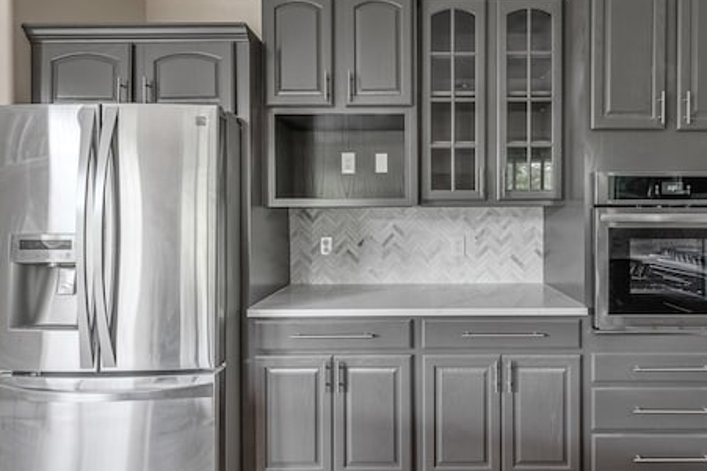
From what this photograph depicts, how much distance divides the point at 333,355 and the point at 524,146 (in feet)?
4.85

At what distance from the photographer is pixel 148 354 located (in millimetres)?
2364

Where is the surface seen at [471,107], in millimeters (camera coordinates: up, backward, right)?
(697, -2792, 644)

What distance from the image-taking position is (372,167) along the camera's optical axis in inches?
124

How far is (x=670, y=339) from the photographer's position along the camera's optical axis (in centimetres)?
238

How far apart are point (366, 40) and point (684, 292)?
203cm

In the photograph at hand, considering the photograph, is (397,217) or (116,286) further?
(397,217)

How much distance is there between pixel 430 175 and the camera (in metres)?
2.81

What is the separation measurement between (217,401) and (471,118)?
188 cm

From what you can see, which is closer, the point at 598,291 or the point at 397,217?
the point at 598,291

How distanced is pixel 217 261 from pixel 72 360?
0.71 m

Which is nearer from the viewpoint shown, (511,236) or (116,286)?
(116,286)

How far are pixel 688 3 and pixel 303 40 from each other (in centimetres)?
191

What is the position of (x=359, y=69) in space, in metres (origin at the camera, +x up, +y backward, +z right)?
(0.87, -2.76, 0.04)

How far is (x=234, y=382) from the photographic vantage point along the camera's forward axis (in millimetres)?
2588

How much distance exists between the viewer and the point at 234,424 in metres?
2.57

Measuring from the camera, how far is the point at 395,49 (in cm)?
273

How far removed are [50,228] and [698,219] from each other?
290 centimetres

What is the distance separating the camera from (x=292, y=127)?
310cm

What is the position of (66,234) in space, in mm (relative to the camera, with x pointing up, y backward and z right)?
(6, -2378, -1202)

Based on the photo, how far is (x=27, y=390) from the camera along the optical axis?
2.41m
